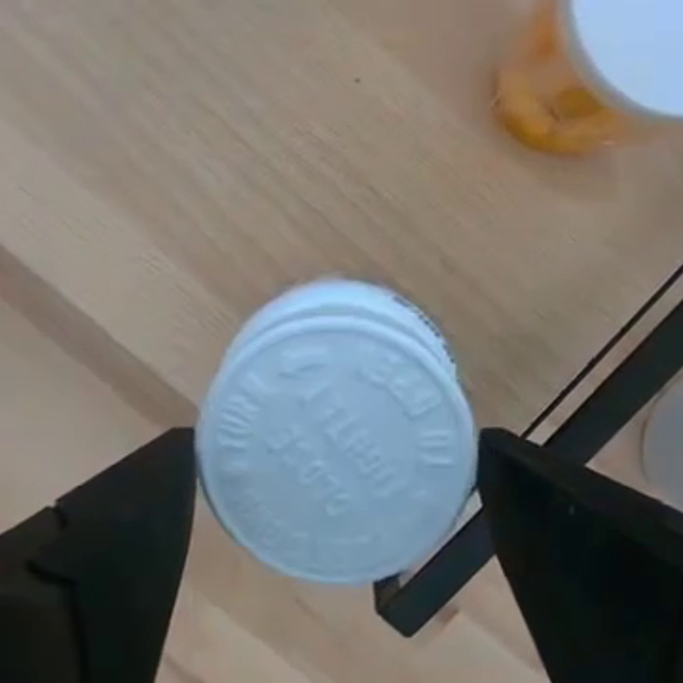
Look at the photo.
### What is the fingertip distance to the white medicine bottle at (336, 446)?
approximately 1.0 cm

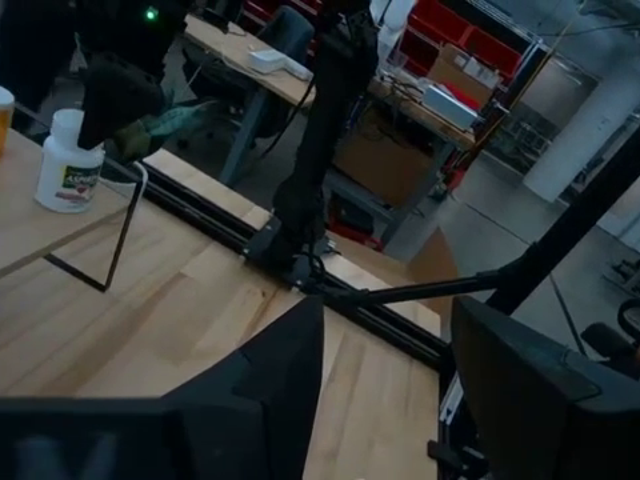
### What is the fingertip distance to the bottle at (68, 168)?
approximately 42.4 cm

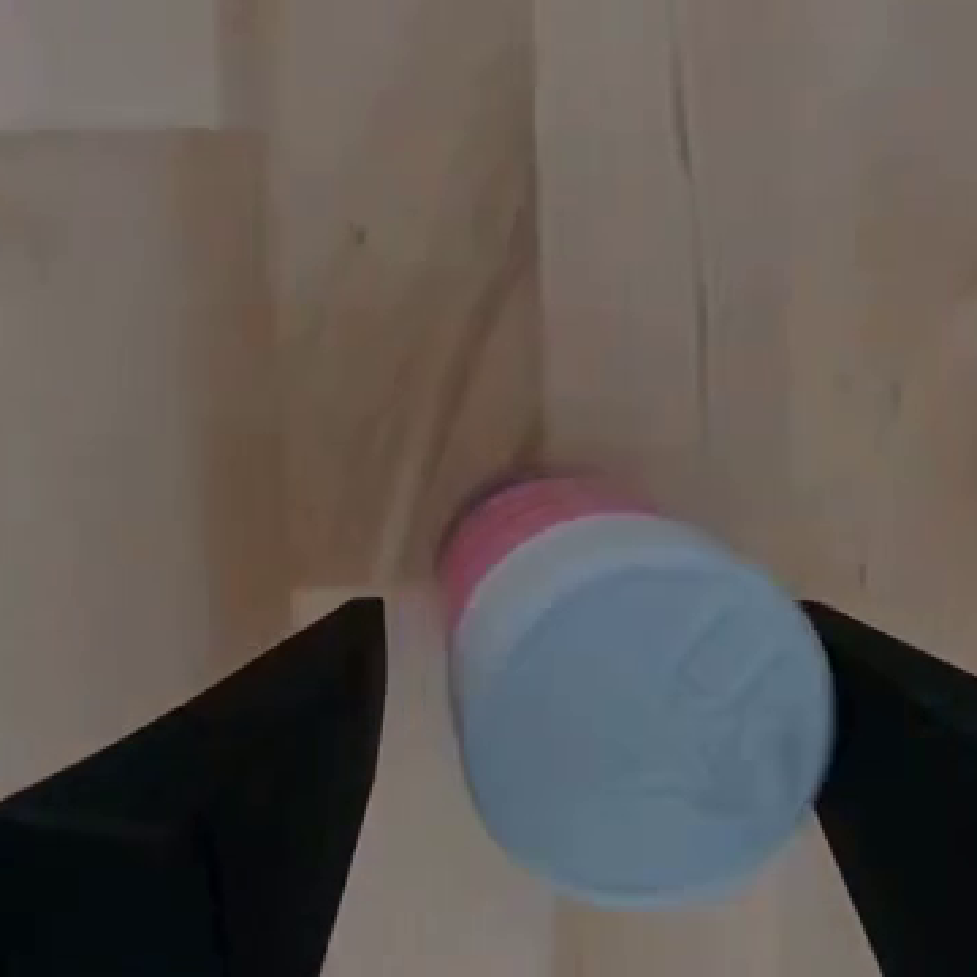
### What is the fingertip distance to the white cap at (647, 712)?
approximately 2.5 cm

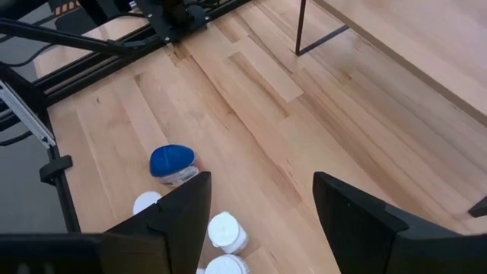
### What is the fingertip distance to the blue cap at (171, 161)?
approximately 26.5 cm

